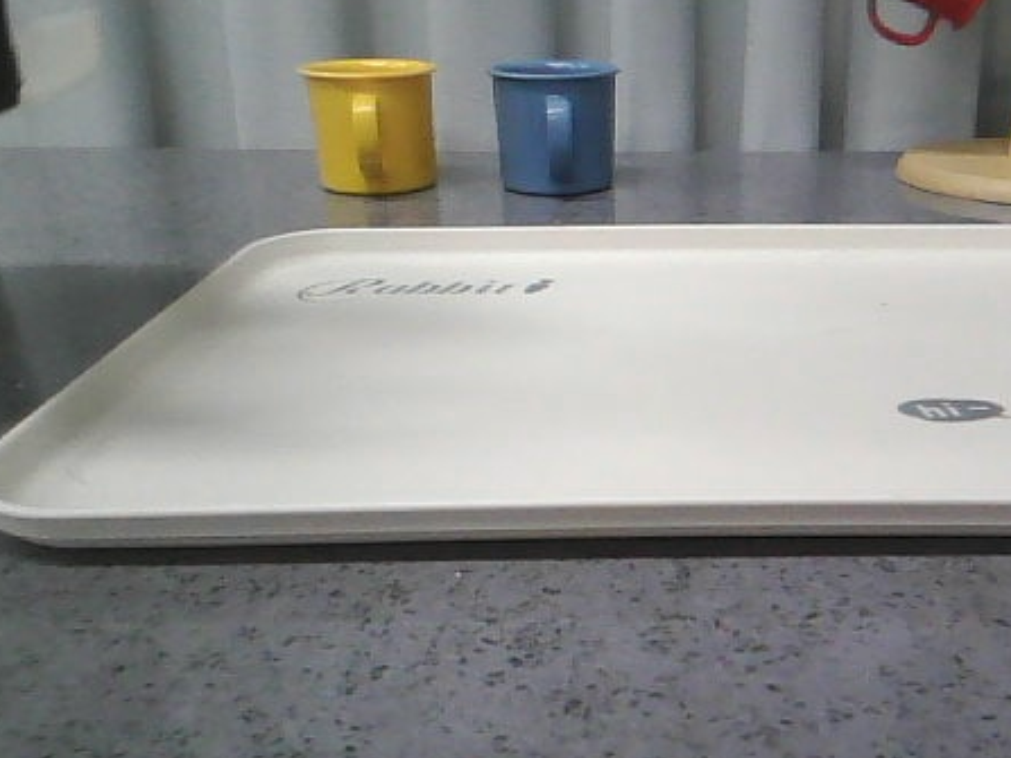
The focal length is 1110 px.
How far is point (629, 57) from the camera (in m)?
0.745
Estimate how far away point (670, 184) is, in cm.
78.2
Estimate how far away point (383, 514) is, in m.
0.258
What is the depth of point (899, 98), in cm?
76.3
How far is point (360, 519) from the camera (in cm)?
25.9
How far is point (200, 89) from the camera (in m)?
0.825
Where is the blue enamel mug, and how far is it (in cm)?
(552, 116), 60.4 cm
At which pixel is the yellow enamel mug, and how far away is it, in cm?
(372, 118), 60.0 cm
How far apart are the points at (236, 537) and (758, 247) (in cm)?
30.0
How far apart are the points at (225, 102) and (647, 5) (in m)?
0.329
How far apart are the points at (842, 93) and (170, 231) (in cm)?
50.7
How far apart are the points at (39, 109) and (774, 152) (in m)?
0.506
